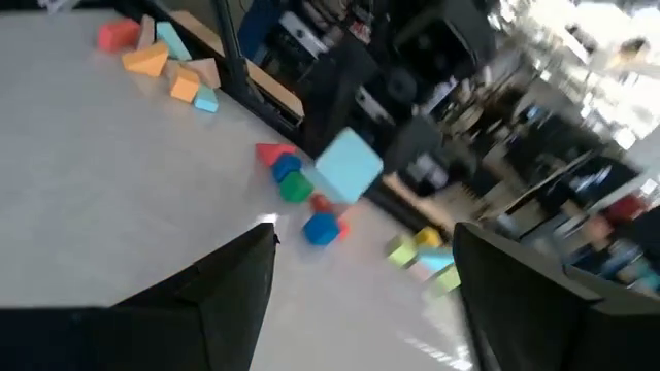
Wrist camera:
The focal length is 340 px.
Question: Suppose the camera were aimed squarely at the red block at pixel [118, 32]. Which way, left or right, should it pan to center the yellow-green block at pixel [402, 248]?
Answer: right

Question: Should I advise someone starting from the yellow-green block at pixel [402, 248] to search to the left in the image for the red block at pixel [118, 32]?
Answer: yes

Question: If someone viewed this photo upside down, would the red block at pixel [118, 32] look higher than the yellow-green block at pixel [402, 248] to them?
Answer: no

